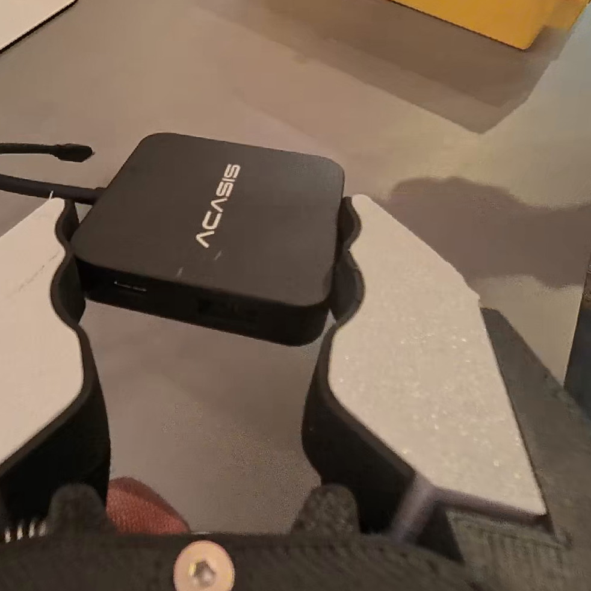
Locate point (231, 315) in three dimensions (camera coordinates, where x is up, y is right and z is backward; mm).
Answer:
(-4, -15, -106)

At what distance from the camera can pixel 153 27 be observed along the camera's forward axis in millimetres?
357

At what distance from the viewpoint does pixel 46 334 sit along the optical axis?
7.7 centimetres

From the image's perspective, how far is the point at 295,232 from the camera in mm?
117

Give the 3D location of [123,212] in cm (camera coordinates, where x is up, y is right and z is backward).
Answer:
(2.1, -4.3, -11.3)

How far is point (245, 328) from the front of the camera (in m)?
0.11

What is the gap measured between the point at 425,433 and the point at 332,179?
7.8 cm

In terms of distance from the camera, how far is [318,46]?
37.5 centimetres

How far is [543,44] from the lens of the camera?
0.42 meters

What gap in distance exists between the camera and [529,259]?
0.977 feet

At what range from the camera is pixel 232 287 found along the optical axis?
0.10 m

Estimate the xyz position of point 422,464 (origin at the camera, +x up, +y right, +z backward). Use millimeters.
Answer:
(-21, 15, -70)

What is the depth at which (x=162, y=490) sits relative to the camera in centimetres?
19.9
